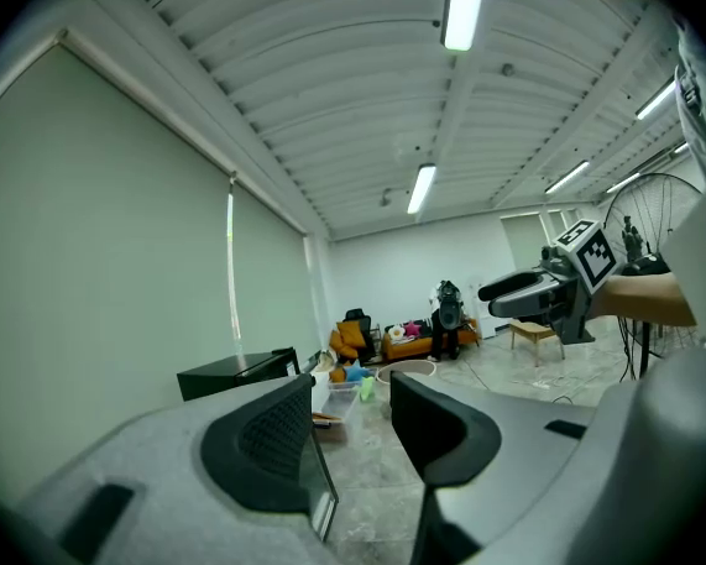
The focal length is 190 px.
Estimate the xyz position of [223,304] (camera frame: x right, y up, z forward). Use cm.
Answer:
(-94.6, -16.4, 119.8)

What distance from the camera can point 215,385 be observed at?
0.517m

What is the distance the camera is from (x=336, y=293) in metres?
3.825

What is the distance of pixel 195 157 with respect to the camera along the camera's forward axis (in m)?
1.005

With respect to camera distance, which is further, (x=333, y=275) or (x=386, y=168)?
(x=333, y=275)

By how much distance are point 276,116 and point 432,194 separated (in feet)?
9.225

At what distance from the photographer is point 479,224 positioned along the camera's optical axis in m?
3.708

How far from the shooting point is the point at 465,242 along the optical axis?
12.228 ft

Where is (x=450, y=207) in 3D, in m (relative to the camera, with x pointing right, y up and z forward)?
(2.134, 1.645, 3.675)

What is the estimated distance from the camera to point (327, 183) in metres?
2.420

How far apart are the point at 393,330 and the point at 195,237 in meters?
3.512

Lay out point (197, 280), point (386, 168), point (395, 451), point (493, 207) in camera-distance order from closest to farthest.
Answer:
point (197, 280)
point (395, 451)
point (386, 168)
point (493, 207)

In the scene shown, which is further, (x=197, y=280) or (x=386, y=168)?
(x=386, y=168)

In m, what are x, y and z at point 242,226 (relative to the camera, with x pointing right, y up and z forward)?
(-1.030, 0.524, 1.565)

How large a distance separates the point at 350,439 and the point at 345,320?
76.63 inches

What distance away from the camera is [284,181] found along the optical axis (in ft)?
6.732

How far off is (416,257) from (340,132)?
287.4 cm

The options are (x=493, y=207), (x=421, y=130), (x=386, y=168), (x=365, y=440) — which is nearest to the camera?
(x=365, y=440)

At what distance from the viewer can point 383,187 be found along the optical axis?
8.899ft

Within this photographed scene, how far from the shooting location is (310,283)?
3.050 metres

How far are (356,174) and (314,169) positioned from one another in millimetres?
581

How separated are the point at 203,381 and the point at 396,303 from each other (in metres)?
3.630

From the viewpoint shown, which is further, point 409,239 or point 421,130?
point 409,239
